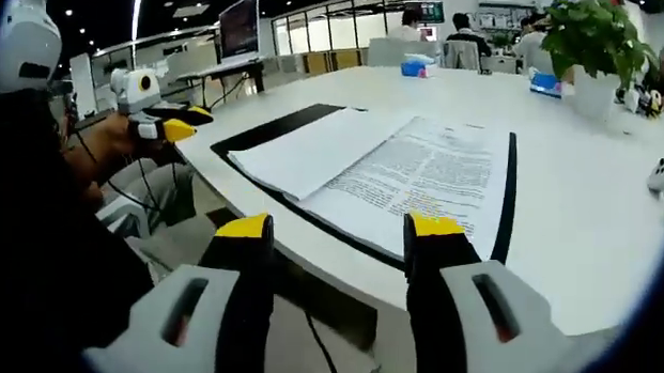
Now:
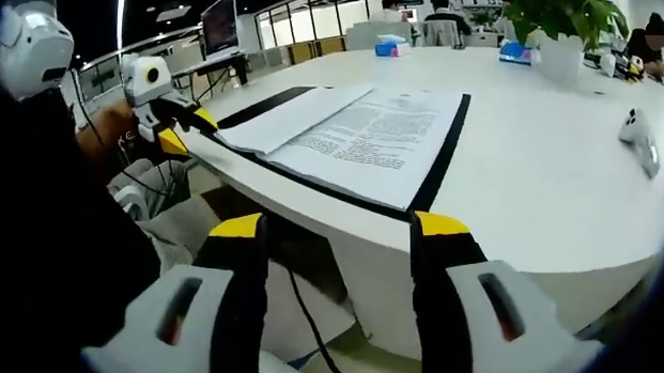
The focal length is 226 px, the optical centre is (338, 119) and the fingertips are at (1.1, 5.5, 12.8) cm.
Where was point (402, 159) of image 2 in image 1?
[472, 222]
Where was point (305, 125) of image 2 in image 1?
[344, 162]
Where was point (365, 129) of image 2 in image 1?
[417, 174]
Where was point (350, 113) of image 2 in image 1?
[395, 149]
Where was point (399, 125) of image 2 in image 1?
[456, 171]
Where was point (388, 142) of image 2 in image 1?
[449, 195]
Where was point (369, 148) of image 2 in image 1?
[429, 202]
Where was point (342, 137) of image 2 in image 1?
[393, 184]
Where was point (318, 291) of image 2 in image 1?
[339, 336]
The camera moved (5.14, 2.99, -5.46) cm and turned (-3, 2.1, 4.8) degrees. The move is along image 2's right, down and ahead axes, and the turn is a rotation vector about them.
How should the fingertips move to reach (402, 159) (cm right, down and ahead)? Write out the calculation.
In image 1: (472, 222)
Lens distortion: too large to triangulate
Estimated depth: about 22.3 cm
Right of the camera: about 6.7 cm
Down from the camera: about 4.1 cm
Offset = (right, down, depth) - fingertips = (6.7, 4.1, 22.3) - (1.1, 5.5, 12.8) = (5.6, -1.4, 9.5) cm
Would closing now pinch that exact spot? no
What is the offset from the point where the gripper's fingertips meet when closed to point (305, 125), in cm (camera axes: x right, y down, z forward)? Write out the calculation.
In image 1: (344, 162)
Lens distortion: small
With the camera's turn undone = (344, 162) rotated by (3, -2.1, -4.8) degrees = (339, 150)
Shift in x = 339 - 305 = 34 px
Pixels from centre = 339 - 338 = 1 px
Depth = (focal length * move right - pixels from centre * move ahead) / shift = (226 * 5.14 - 1 * (-5.46)) / 34 = (1161.64 - (-5.46)) / 34 = 1167.1 / 34 = 34.3 cm
Right of the camera = (x - centre x) * depth / focal length = (305 - 338) * 34.3 / 226 = -5.0 cm
Down from the camera = (y - centre y) * depth / focal length = (125 - 119) * 34.3 / 226 = 0.9 cm
Offset = (right, down, depth) - fingertips = (-5.0, 0.9, 34.3) - (1.1, 5.5, 12.8) = (-6.1, -4.6, 21.5) cm
Would closing now pinch that exact spot? no
